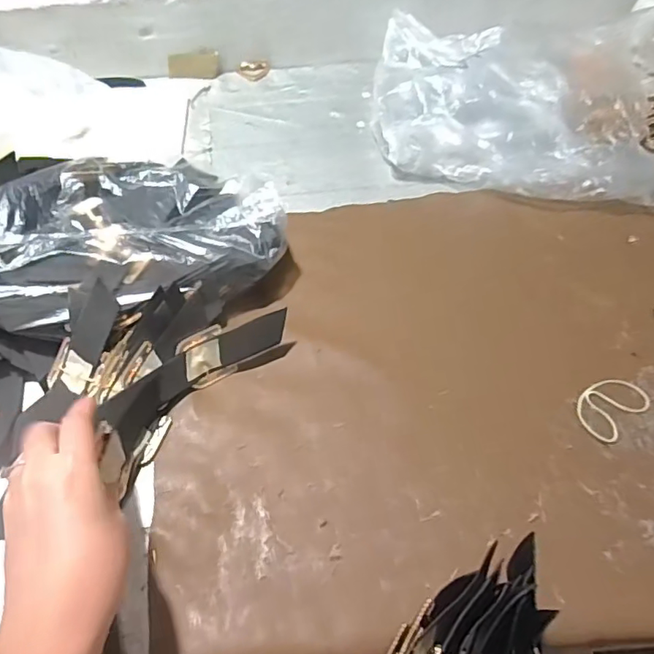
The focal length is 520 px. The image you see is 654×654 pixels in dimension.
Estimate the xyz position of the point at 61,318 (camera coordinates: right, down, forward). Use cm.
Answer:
(-24.8, -0.7, 45.5)

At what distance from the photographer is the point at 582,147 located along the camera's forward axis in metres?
0.67

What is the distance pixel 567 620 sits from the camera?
0.37 m

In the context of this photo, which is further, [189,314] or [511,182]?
[511,182]

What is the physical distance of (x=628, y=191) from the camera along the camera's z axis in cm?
65.5

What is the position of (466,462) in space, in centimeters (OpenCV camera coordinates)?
(10.9, 11.3, 44.1)

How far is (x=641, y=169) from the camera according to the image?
0.66 metres

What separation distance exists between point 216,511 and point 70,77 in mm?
628

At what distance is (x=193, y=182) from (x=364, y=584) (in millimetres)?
425

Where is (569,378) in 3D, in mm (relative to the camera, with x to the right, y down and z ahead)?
(212, 50, 507)

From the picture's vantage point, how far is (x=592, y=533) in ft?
1.36

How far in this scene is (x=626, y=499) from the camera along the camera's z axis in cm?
43.4

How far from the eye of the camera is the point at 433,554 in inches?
15.48

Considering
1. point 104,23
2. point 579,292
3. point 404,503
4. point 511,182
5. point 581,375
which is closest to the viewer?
point 404,503

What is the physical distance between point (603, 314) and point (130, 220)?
475 mm

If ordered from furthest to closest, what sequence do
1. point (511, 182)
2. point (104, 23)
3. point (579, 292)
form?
point (104, 23)
point (511, 182)
point (579, 292)

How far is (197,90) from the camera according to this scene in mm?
786

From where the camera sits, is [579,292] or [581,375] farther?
[579,292]

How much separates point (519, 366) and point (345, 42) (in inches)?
21.95

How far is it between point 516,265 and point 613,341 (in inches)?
4.73

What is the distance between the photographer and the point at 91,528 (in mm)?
263

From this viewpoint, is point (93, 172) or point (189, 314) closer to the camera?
point (189, 314)

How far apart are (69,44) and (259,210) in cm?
48.9
